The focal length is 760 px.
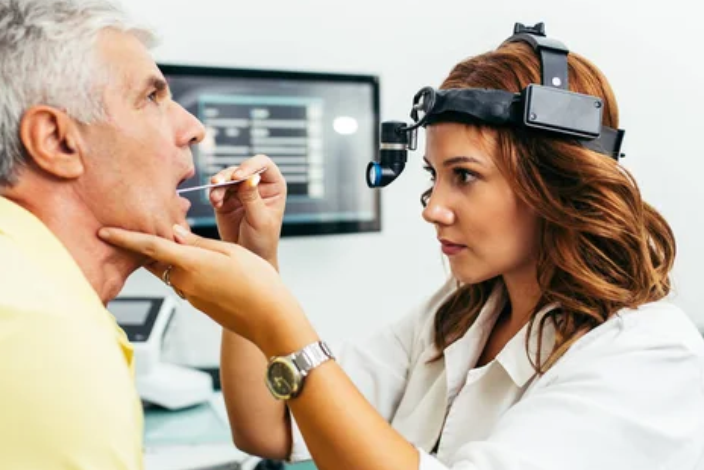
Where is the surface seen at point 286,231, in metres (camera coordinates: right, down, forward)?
(-0.17, -0.01, 1.94)

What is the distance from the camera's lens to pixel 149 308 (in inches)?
72.3

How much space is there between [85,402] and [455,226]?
2.20ft

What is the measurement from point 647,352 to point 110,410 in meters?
0.71

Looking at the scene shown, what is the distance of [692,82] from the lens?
7.98 ft

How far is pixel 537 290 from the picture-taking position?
4.21ft

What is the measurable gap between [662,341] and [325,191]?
110 cm

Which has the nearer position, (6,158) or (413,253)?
(6,158)

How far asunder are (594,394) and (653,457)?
0.35ft

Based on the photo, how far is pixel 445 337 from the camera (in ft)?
4.54

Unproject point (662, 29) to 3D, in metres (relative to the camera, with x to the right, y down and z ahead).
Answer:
(0.95, -0.63, 2.39)

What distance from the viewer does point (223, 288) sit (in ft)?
3.17

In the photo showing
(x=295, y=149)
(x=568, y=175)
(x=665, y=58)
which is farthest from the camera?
(x=665, y=58)

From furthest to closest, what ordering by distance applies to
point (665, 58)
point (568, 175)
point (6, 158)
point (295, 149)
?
1. point (665, 58)
2. point (295, 149)
3. point (568, 175)
4. point (6, 158)

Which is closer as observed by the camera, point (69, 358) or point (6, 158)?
point (69, 358)

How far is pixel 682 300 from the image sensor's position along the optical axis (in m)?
2.48

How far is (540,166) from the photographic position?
1149mm

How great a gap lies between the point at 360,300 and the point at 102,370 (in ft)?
4.96

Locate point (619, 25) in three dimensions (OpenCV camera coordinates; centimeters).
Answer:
(81, -64, 236)

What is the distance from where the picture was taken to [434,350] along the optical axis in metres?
1.38

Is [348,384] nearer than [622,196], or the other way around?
[348,384]

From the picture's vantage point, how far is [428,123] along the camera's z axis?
47.9 inches

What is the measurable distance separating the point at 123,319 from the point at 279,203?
0.66 m
